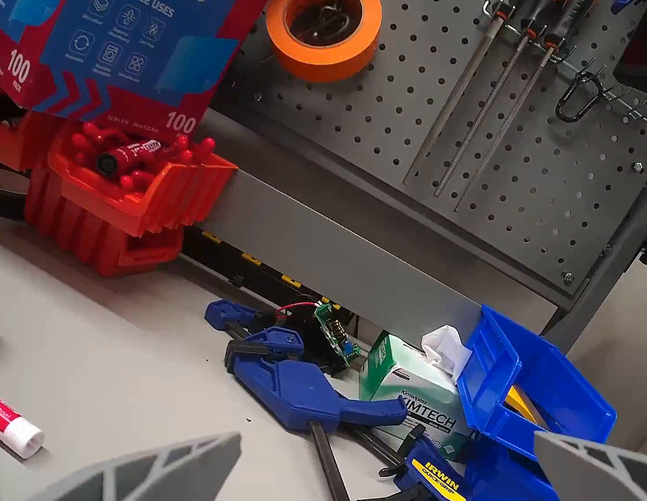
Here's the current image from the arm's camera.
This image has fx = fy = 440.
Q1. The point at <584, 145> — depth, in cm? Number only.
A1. 46

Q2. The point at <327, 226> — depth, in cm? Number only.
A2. 49

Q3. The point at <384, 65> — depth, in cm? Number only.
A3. 50

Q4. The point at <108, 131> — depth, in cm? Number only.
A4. 38

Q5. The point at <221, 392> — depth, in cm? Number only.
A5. 37

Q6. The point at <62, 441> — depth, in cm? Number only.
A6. 25

